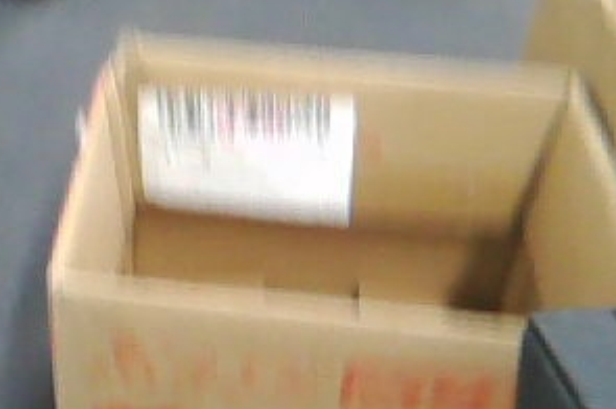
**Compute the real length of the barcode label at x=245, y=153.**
9.8 cm.

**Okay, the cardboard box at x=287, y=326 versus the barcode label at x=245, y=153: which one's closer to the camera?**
The cardboard box.

